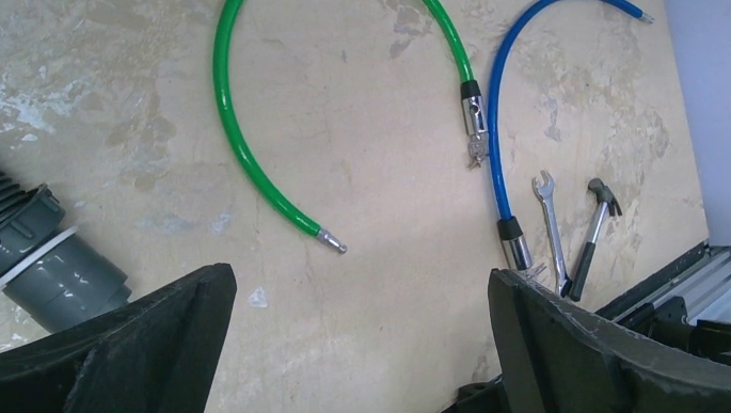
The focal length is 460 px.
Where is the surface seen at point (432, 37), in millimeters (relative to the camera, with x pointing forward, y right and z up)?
(489, 73, 182)

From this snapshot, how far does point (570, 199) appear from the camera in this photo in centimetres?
58.8

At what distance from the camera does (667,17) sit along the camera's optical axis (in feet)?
2.446

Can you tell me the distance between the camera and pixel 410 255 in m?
0.461

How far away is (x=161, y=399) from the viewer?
0.101 m

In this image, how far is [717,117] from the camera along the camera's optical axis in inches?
29.58

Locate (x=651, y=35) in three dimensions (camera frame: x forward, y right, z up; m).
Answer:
(0.711, 0.462, 0.275)

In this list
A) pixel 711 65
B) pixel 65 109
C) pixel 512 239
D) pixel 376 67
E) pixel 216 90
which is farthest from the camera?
pixel 711 65

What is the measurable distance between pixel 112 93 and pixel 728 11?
0.881 m

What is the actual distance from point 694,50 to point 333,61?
0.692m

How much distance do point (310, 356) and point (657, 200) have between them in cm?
59.9

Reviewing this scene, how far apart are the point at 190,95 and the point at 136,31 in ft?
0.194

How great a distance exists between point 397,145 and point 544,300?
0.365 meters

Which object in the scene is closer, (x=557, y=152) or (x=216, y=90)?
(x=216, y=90)

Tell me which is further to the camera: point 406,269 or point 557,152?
point 557,152

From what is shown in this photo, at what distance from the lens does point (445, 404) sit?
475 millimetres

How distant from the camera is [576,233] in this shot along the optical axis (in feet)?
1.939

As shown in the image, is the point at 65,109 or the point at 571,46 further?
the point at 571,46

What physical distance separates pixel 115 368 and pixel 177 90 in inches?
12.58

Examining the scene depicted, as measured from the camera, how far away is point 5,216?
26.3cm

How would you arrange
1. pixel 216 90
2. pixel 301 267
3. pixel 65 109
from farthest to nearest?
pixel 301 267 → pixel 216 90 → pixel 65 109

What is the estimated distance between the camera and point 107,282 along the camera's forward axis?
0.293m

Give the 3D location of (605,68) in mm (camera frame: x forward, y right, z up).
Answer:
(642, 347, 199)
